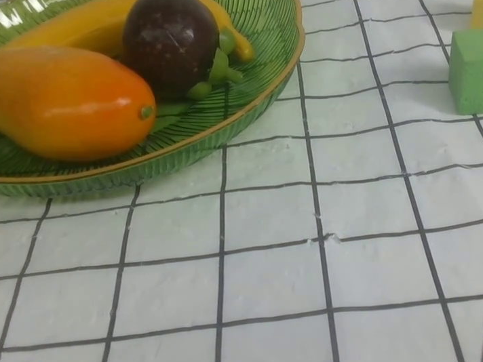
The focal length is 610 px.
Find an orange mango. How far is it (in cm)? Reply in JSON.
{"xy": [58, 100], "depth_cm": 30.5}
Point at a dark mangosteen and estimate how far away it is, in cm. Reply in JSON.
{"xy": [169, 41], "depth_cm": 34.9}
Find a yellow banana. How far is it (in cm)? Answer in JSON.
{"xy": [71, 26], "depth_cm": 38.8}
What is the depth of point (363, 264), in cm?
27.5
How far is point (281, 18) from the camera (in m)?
0.406
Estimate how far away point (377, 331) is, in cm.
24.9
